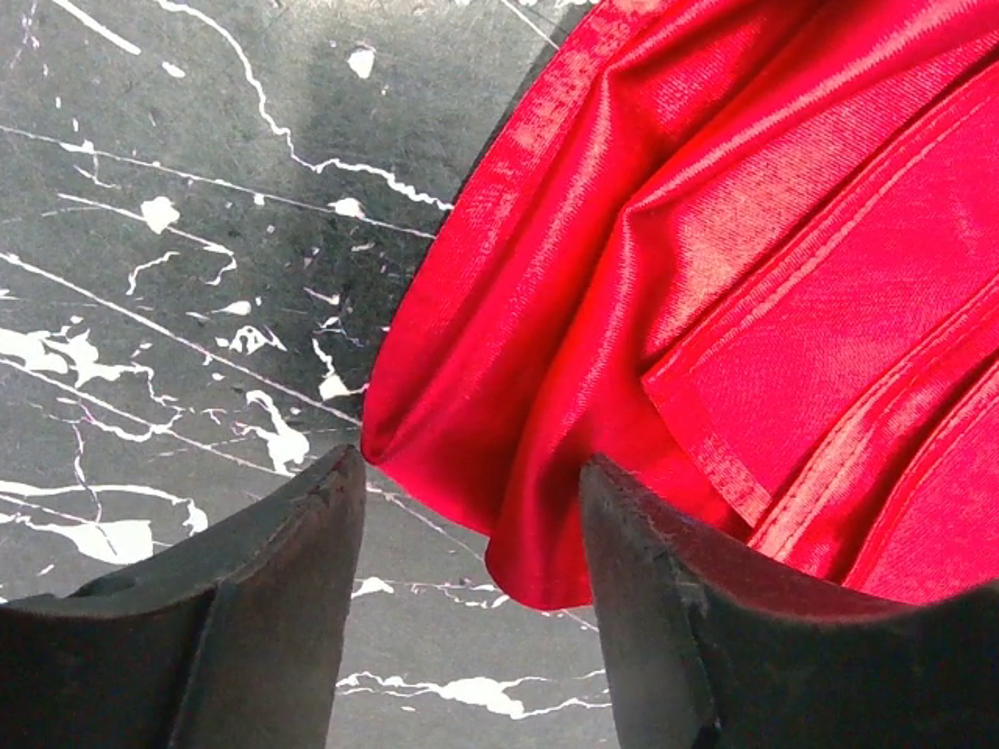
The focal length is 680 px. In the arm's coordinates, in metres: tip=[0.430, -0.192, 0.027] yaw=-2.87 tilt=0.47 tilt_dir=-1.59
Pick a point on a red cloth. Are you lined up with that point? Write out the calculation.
Red cloth: at (782, 284)
Where the gripper would land: (468, 458)
Gap right in the picture ~ 0.069 m
Gap up in the picture ~ 0.038 m
Picture right, in the arm's axes = (cos(yaw), sin(yaw)) = (cos(-2.87), sin(-2.87)) = (-0.963, -0.268)
Picture up, in the arm's axes = (-sin(yaw), cos(yaw)) = (0.268, -0.963)
Move = gap right * picture right + gap up * picture up = 0.069 * (-0.963, -0.268) + 0.038 * (0.268, -0.963) = (-0.056, -0.055) m
New position = tip + move = (0.430, -0.192) + (-0.056, -0.055) = (0.374, -0.247) m
Length of the move = sqrt((-0.056)**2 + (-0.055)**2) = 0.078 m
Lined up (within 0.02 m)? 0.078 >= 0.02, so no
